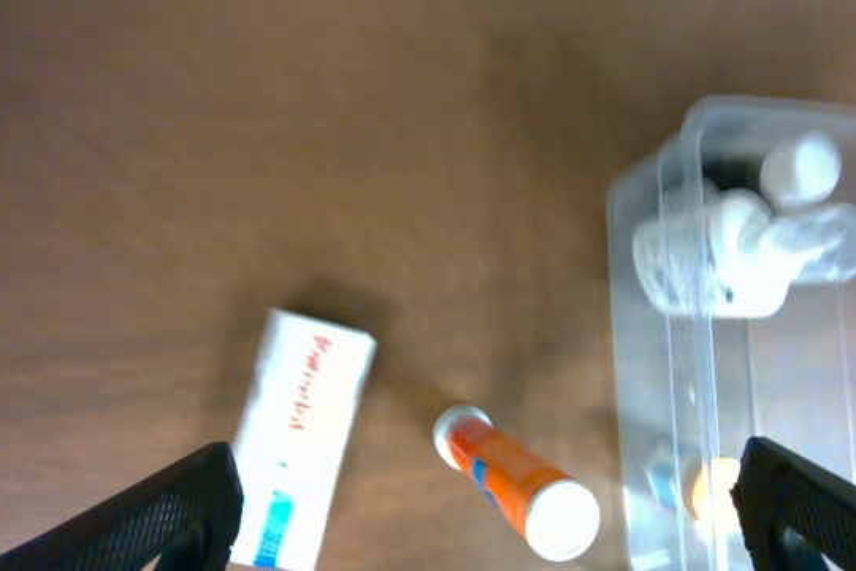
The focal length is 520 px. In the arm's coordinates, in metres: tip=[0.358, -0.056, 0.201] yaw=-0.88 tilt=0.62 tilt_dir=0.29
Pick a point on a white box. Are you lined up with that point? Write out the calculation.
White box: at (313, 364)
Spot straight below the gripper: (392, 381)
Gap right in the image ≈ -0.043 m
Gap up in the image ≈ 0.011 m
Image right, in the arm's axes = (cos(yaw), sin(yaw)) = (cos(-0.88), sin(-0.88)) = (0.637, -0.771)
Image up, in the arm's axes = (-sin(yaw), cos(yaw)) = (0.771, 0.637)
Move = gap right × image right + gap up × image up = -0.043 × (0.637, -0.771) + 0.011 × (0.771, 0.637) = (-0.019, 0.040) m
Goal = tip + move = (0.358, -0.056) + (-0.019, 0.040) = (0.339, -0.016) m
Length of the move = √((-0.019)² + 0.040²) = 0.044 m
Lined up (within 0.02 m)? 0.044 ≥ 0.02, so no
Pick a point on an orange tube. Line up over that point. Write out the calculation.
Orange tube: at (546, 502)
Spot straight below the gripper: (392, 381)
Gap right in the image ≈ 0.041 m
Gap up in the image ≈ -0.032 m
Image right, in the arm's axes = (cos(yaw), sin(yaw)) = (cos(-0.88), sin(-0.88)) = (0.637, -0.771)
Image up, in the arm's axes = (-sin(yaw), cos(yaw)) = (0.771, 0.637)
Move = gap right × image right + gap up × image up = 0.041 × (0.637, -0.771) + (-0.032) × (0.771, 0.637) = (0.001, -0.052) m
Goal = tip + move = (0.358, -0.056) + (0.001, -0.052) = (0.359, -0.108) m
Length of the move = √(0.001² + (-0.052)²) = 0.052 m
Lined up to begin with (within 0.02 m)? 0.052 ≥ 0.02, so no
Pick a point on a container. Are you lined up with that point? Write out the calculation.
Container: at (796, 375)
Spot straight below the gripper: (392, 381)
Gap right in the image ≈ 0.296 m
Gap up in the image ≈ 0.002 m
Image right, in the arm's axes = (cos(yaw), sin(yaw)) = (cos(-0.88), sin(-0.88)) = (0.637, -0.771)
Image up, in the arm's axes = (-sin(yaw), cos(yaw)) = (0.771, 0.637)
Move = gap right × image right + gap up × image up = 0.296 × (0.637, -0.771) + 0.002 × (0.771, 0.637) = (0.190, -0.227) m
Goal = tip + move = (0.358, -0.056) + (0.190, -0.227) = (0.548, -0.283) m
Length of the move = √(0.190² + (-0.227)²) = 0.296 m
Lined up (within 0.02 m)? 0.296 ≥ 0.02, so no
